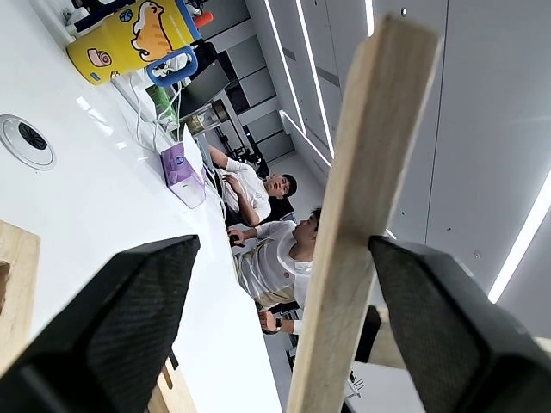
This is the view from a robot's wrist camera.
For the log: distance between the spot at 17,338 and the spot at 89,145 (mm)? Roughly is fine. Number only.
303

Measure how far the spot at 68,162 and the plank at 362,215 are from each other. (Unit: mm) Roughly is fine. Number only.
353

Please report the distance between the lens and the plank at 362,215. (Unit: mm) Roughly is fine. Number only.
101

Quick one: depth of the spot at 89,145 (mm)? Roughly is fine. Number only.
363

